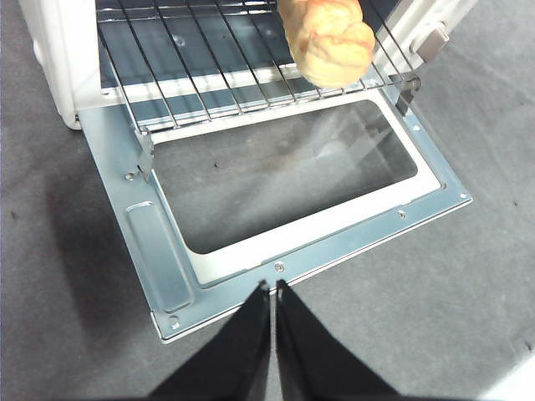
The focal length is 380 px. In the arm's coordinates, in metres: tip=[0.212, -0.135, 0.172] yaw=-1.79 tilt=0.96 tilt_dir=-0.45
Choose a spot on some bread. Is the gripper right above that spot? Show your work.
Bread: pixel (331, 43)
Where the gripper would land: (206, 356)
Offset right in the image ≈ 0.055 m
Offset up in the image ≈ 0.199 m
Image right, in the arm's axes = (cos(yaw), sin(yaw)) = (cos(-1.79), sin(-1.79)) = (-0.217, -0.976)
Image up, in the arm's axes = (-sin(yaw), cos(yaw)) = (0.976, -0.217)
Move = offset right × image right + offset up × image up = 0.055 × (-0.217, -0.976) + 0.199 × (0.976, -0.217) = (0.182, -0.097) m
Goal = tip + move = (0.212, -0.135) + (0.182, -0.097) = (0.394, -0.232) m
Length of the move = √(0.182² + (-0.097)²) = 0.206 m
Lined up (within 0.02 m)? 0.206 ≥ 0.02, so no
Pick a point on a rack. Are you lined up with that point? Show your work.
Rack: pixel (180, 81)
Where the gripper would land: (206, 356)
Offset right in the image ≈ -0.046 m
Offset up in the image ≈ 0.179 m
Image right, in the arm's axes = (cos(yaw), sin(yaw)) = (cos(-1.79), sin(-1.79)) = (-0.217, -0.976)
Image up, in the arm's axes = (-sin(yaw), cos(yaw)) = (0.976, -0.217)
Move = offset right × image right + offset up × image up = -0.046 × (-0.217, -0.976) + 0.179 × (0.976, -0.217) = (0.185, 0.006) m
Goal = tip + move = (0.212, -0.135) + (0.185, 0.006) = (0.397, -0.129) m
Length of the move = √(0.185² + 0.006²) = 0.185 m
Lined up (within 0.02 m)? 0.185 ≥ 0.02, so no
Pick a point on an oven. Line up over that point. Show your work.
Oven: pixel (247, 175)
Where the gripper would land: (206, 356)
Offset right in the image ≈ 0.020 m
Offset up in the image ≈ 0.148 m
Image right, in the arm's axes = (cos(yaw), sin(yaw)) = (cos(-1.79), sin(-1.79)) = (-0.217, -0.976)
Image up, in the arm's axes = (-sin(yaw), cos(yaw)) = (0.976, -0.217)
Move = offset right × image right + offset up × image up = 0.020 × (-0.217, -0.976) + 0.148 × (0.976, -0.217) = (0.140, -0.052) m
Goal = tip + move = (0.212, -0.135) + (0.140, -0.052) = (0.352, -0.187) m
Length of the move = √(0.140² + (-0.052)²) = 0.149 m
Lined up already (within 0.02 m)? 0.149 ≥ 0.02, so no
